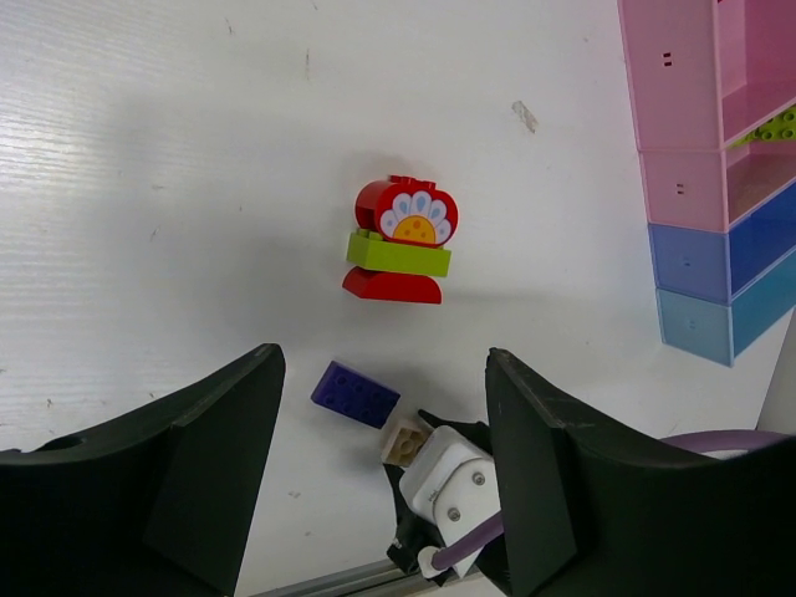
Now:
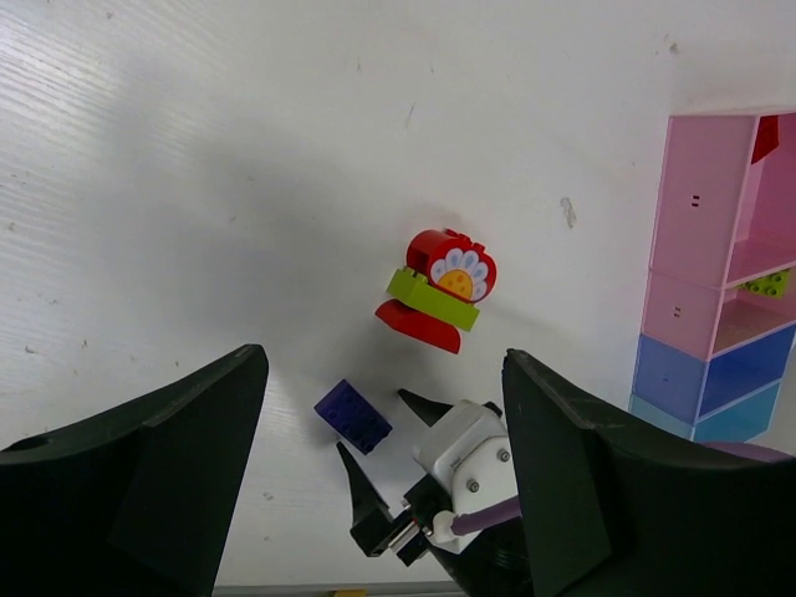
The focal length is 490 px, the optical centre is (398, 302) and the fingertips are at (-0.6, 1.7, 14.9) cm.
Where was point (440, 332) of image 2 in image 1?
[413, 286]
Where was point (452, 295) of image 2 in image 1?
[413, 244]
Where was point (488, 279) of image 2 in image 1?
[449, 216]
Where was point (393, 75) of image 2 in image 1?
[273, 26]
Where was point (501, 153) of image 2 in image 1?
[427, 75]
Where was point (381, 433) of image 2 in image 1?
[389, 403]
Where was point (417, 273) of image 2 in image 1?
[369, 232]
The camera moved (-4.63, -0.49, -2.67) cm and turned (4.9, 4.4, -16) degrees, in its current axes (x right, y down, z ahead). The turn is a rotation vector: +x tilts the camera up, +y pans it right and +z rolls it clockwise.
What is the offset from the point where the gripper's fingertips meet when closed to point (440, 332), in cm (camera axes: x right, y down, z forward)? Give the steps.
In image 1: (413, 286)
Lens distortion: small
Corrected for the turn = (413, 286) rotated by (-4.9, -4.4, 16) degrees = (374, 327)
Parallax in x = 374 - 440 = -66 px
Pixels from centre = 374 - 398 = -24 px
Depth = (focal length · move right - pixels from centre · move ahead) / parallax = (490 · (-4.63) - (-24) · (-2.67)) / (-66) = (-2268.7 - 64.08) / (-66) = -2332.78 / (-66) = 35.3 cm
Right of the camera = (x - centre x) · depth / focal length = (440 - 398) · 35.3 / 490 = 3.0 cm
Down from the camera = (y - centre y) · depth / focal length = (332 - 302) · 35.3 / 490 = 2.2 cm
Offset = (right, down, depth) - fingertips = (3.0, 2.2, 35.3) - (-0.6, 1.7, 14.9) = (3.6, 0.5, 20.4) cm
Between the fingers? no
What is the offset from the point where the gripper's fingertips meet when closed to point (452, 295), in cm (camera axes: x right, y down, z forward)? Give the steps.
In image 1: (413, 244)
Lens distortion: small
Corrected for the turn = (413, 244) rotated by (-4.9, -4.4, 16) degrees = (385, 287)
Parallax in x = 385 - 452 = -67 px
Pixels from centre = 385 - 398 = -13 px
Depth = (focal length · move right - pixels from centre · move ahead) / parallax = (490 · (-4.63) - (-13) · (-2.67)) / (-67) = (-2268.7 - 34.71) / (-67) = -2303.41 / (-67) = 34.4 cm
Right of the camera = (x - centre x) · depth / focal length = (452 - 398) · 34.4 / 490 = 3.8 cm
Down from the camera = (y - centre y) · depth / focal length = (295 - 302) · 34.4 / 490 = -0.5 cm
Offset = (right, down, depth) - fingertips = (3.8, -0.5, 34.4) - (-0.6, 1.7, 14.9) = (4.4, -2.2, 19.5) cm
Between the fingers? no
